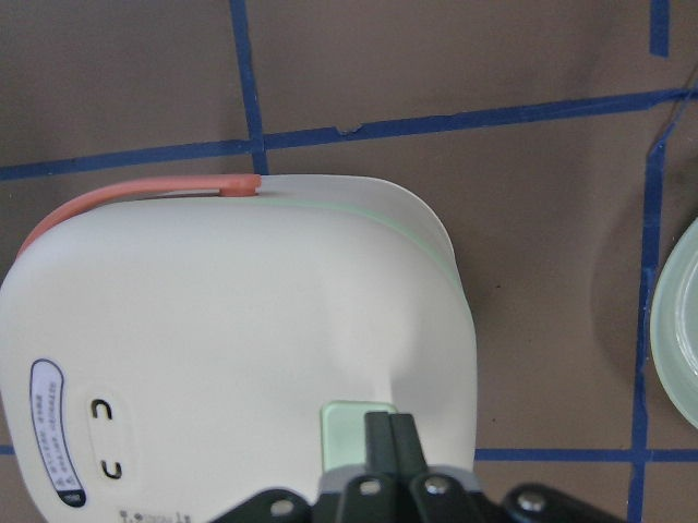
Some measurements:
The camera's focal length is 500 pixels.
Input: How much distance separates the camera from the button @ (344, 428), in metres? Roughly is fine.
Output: 0.17 m.
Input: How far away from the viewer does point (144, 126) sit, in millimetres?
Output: 340 mm.
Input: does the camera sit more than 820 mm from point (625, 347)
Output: No.
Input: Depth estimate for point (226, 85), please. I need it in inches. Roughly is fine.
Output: 13 in.
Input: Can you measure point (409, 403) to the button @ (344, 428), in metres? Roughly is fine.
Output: 0.02 m.
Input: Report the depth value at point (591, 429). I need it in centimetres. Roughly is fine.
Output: 35 cm.
